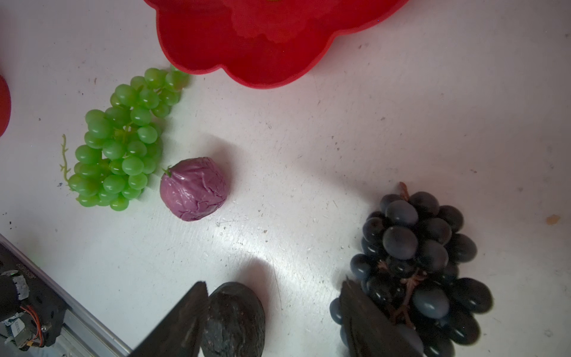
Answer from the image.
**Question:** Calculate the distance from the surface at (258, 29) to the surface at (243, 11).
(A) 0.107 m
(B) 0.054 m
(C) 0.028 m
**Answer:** C

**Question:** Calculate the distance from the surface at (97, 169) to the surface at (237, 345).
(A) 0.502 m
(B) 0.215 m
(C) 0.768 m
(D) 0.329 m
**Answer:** B

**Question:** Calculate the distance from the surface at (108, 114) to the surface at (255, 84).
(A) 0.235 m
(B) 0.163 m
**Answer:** B

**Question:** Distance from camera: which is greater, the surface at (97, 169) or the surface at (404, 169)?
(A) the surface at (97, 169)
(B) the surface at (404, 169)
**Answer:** A

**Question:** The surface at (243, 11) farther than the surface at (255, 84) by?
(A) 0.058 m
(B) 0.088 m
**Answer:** A

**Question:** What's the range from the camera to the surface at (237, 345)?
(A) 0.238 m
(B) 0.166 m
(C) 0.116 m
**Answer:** B

